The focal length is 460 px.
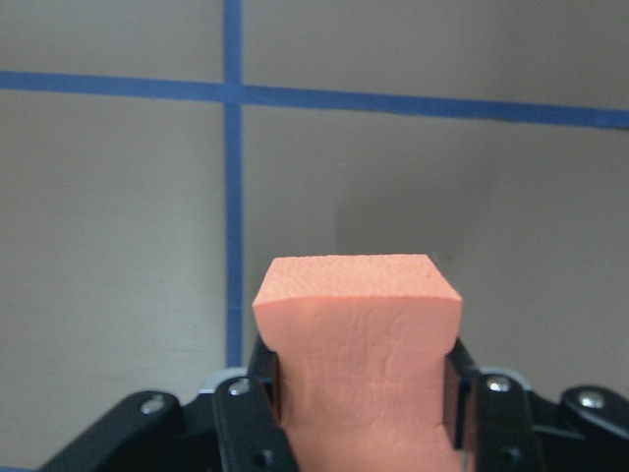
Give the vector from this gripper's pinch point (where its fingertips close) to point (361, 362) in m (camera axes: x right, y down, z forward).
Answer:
(0.000, -0.002, -0.028)

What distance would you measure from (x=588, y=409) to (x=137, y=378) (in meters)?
0.25

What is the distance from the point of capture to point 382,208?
0.25 m

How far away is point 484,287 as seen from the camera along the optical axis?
0.841ft

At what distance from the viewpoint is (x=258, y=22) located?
24.0 centimetres

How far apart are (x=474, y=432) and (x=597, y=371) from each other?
8.59 inches

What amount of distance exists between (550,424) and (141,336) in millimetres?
230

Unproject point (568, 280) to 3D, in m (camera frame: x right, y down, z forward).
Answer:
(0.136, 0.026, 0.254)

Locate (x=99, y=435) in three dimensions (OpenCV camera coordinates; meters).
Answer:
(-0.045, 0.041, 0.093)

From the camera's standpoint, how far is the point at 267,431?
3.39 inches

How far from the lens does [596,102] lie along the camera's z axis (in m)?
0.24

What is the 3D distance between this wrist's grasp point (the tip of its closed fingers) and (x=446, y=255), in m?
0.12

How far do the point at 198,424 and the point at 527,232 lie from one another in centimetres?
20.7

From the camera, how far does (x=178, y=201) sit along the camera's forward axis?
25.6 centimetres

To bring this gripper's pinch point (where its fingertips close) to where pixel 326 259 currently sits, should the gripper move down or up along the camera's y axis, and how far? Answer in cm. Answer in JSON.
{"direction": "up", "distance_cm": 3.0}

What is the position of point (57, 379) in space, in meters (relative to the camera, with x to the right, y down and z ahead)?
(-0.159, 0.087, 0.275)

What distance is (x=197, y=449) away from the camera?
0.330 ft

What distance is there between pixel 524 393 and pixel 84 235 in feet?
0.79

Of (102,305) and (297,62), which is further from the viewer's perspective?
(102,305)

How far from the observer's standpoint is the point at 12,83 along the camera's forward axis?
9.83 inches

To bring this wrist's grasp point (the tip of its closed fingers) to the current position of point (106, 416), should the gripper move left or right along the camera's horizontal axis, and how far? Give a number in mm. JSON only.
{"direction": "left", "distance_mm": 58}

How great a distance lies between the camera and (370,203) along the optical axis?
252 mm

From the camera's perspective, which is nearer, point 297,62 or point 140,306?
point 297,62

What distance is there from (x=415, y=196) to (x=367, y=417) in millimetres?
143
